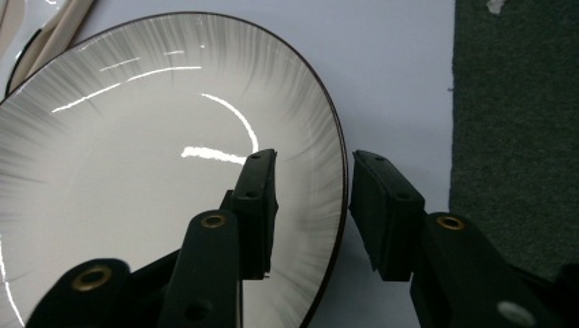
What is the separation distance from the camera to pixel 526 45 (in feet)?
2.829

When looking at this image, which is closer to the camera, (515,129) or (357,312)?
(357,312)

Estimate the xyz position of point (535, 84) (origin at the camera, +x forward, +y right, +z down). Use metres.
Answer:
(0.817, 0.685, -0.221)

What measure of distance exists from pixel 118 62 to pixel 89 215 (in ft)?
0.275

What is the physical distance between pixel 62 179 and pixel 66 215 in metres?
0.019

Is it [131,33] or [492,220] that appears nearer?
[131,33]

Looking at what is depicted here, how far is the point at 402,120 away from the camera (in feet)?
0.472

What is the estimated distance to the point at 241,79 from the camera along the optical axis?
151 mm

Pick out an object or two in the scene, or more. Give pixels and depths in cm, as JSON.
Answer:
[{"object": "plate", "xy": [137, 178], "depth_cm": 15.6}]

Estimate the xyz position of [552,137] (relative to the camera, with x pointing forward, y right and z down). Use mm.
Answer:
(760, 680, -68)

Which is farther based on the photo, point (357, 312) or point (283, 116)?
point (283, 116)

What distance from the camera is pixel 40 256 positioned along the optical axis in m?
0.146

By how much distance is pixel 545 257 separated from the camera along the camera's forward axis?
67.2cm

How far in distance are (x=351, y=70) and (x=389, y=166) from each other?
87 millimetres

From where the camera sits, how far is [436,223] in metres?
0.067

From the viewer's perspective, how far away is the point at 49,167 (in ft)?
0.514

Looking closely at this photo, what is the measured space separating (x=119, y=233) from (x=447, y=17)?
0.207 meters

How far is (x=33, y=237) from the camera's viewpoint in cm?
14.8
